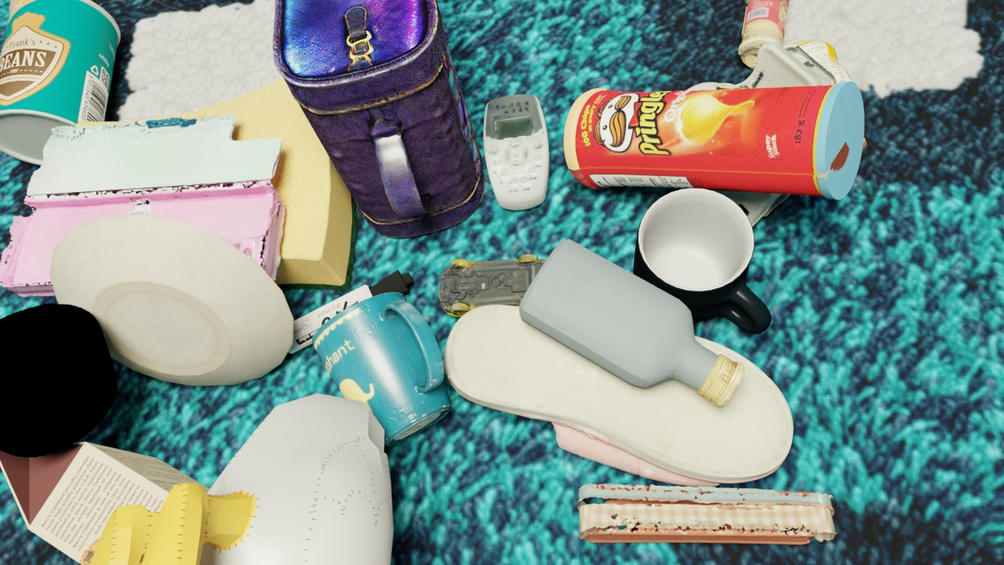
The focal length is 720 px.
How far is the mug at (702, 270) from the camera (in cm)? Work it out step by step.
Endpoints: (696, 188), (696, 322)
Physical span: about 10.6 cm
Apparent span = 322 - 188 = 134 px
Distance from the camera = focal length * physical span / apparent span = 720 * 10.6 / 134 = 57.0 cm
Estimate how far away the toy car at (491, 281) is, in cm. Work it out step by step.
Endpoints: (441, 275), (541, 268)
Physical span: about 8.7 cm
Apparent span = sqrt((541 - 441)^2 + (275 - 268)^2) = 100 px
Distance from the camera = focal length * physical span / apparent span = 720 * 8.7 / 100 = 62.6 cm
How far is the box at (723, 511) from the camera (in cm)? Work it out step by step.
Endpoints: (579, 513), (833, 516)
Physical span: about 18.7 cm
Apparent span = sqrt((833 - 579)^2 + (516 - 513)^2) = 254 px
Distance from the camera = focal length * physical span / apparent span = 720 * 18.7 / 254 = 53.0 cm
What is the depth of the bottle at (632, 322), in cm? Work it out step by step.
Endpoints: (536, 274), (736, 389)
Physical span: about 17.0 cm
Apparent span = sqrt((736 - 536)^2 + (389 - 274)^2) = 231 px
Distance from the camera = focal length * physical span / apparent span = 720 * 17.0 / 231 = 53.0 cm
